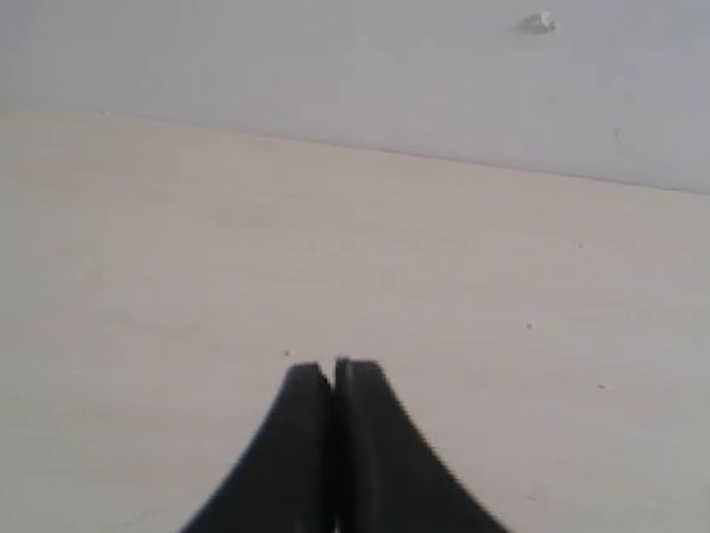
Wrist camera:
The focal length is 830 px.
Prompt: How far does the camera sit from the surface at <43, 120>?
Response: about 65.6 centimeters

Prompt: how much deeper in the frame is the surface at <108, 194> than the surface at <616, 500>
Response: about 16.5 centimeters

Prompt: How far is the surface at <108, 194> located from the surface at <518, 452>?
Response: about 32.5 centimeters

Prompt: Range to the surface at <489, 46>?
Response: about 65.4 centimeters

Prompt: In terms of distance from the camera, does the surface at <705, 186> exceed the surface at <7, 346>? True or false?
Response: true

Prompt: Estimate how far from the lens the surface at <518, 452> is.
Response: about 42.3 centimeters

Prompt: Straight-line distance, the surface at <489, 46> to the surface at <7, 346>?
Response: about 42.4 centimeters

